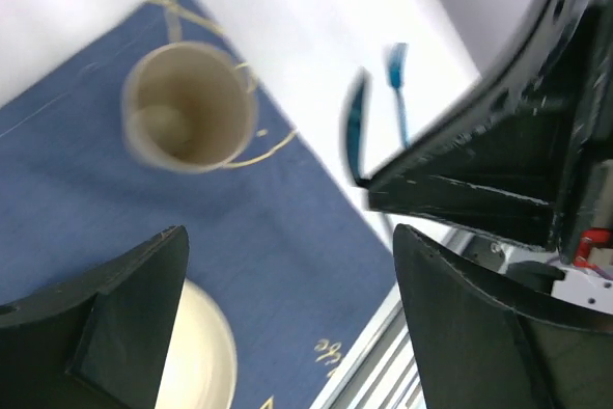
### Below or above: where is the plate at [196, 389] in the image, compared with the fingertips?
The plate at [196, 389] appears below the fingertips in the image.

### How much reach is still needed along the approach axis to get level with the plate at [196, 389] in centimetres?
Estimated 1.3 centimetres.

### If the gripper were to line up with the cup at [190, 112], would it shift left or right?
Easy: left.

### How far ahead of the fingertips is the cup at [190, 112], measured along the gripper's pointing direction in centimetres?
20.9 centimetres forward.

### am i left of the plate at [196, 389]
No

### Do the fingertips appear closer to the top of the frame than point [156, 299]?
Yes.

